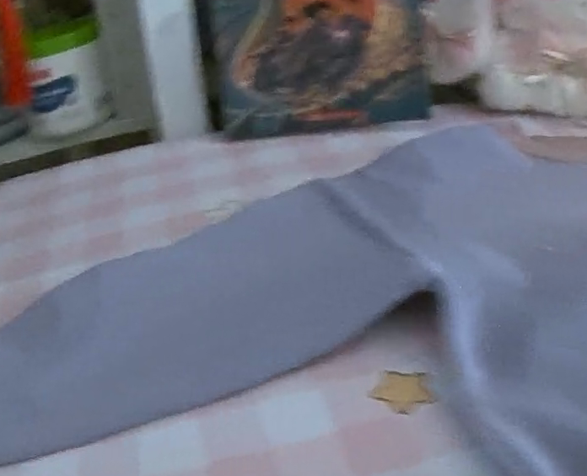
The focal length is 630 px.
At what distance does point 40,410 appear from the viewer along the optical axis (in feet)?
0.872

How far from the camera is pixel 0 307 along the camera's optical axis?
34.3cm

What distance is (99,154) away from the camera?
1.760 feet

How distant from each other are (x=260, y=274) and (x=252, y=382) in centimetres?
8.0

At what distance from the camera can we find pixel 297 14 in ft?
1.579

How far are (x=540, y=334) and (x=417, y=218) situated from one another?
0.396 ft

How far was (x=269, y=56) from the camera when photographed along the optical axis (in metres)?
0.492

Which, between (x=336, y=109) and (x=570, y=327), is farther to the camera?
(x=336, y=109)

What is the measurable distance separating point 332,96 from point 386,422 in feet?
1.044

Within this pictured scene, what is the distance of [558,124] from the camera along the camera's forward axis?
51.0 cm

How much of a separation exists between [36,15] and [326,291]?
19.58 inches

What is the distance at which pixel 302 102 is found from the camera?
0.501 m

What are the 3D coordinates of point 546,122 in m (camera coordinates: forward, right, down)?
(0.512, 0.216, -0.107)

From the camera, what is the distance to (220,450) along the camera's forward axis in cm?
23.7

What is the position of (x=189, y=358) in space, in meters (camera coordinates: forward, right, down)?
(0.285, -0.048, 0.055)

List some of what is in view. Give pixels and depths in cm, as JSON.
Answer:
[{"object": "lilac sleeve", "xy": [110, 347], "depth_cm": 29.7}, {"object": "tub", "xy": [67, 77], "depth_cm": 54.6}, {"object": "pink checked table cover", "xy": [312, 448], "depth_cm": 23.3}]

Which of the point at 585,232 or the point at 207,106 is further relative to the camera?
the point at 207,106
